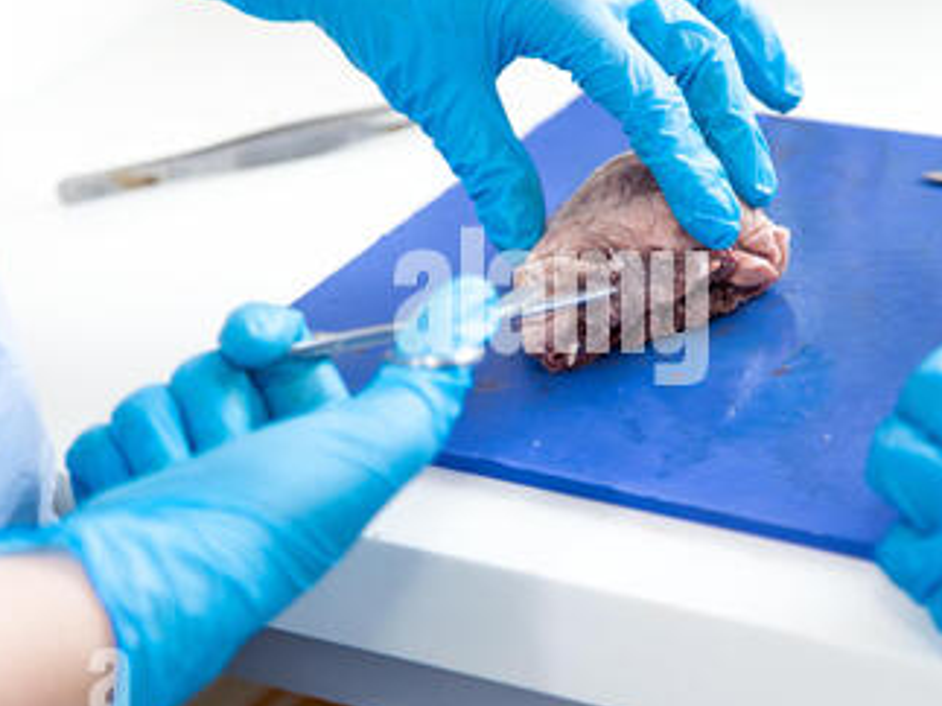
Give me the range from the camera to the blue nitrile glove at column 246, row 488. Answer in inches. 24 in
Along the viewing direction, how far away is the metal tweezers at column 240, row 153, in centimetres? 91 cm
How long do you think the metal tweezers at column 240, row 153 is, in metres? 0.16 m
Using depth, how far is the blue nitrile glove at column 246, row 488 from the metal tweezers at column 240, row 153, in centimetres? 33 cm
